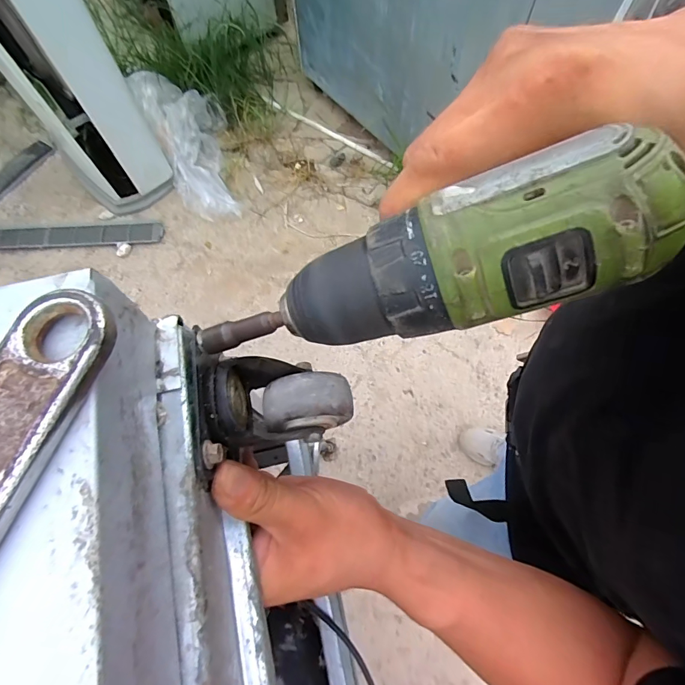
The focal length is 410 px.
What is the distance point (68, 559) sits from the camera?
11.1 centimetres

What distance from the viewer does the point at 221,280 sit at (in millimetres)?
1472

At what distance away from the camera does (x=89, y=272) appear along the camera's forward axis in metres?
0.142

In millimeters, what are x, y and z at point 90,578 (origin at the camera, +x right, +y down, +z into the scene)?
(-67, 63, 109)

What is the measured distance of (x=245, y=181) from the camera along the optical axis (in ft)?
5.342

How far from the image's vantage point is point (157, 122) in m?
1.556

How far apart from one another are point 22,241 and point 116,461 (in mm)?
1813

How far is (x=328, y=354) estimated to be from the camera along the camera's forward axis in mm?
1366

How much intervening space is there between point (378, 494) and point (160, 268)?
3.535ft

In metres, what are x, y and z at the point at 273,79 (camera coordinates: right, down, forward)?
(-0.290, -1.101, 1.723)

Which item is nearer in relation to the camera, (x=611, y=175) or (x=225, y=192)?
(x=611, y=175)

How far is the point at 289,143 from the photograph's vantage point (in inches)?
65.96

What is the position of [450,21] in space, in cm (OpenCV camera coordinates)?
(31.6, -93.4, 120.1)

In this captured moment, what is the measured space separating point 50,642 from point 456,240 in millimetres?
157

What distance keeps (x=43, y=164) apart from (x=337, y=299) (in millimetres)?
2065

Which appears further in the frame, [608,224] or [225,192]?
[225,192]

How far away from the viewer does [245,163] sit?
1.659m

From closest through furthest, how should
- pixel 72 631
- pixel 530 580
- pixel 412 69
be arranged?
pixel 72 631 < pixel 530 580 < pixel 412 69

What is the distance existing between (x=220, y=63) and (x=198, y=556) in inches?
72.78

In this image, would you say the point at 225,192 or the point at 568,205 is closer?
the point at 568,205

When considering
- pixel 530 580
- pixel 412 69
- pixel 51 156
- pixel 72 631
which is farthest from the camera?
pixel 51 156

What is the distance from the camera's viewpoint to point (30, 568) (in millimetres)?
110

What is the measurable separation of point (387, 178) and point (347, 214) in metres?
0.233
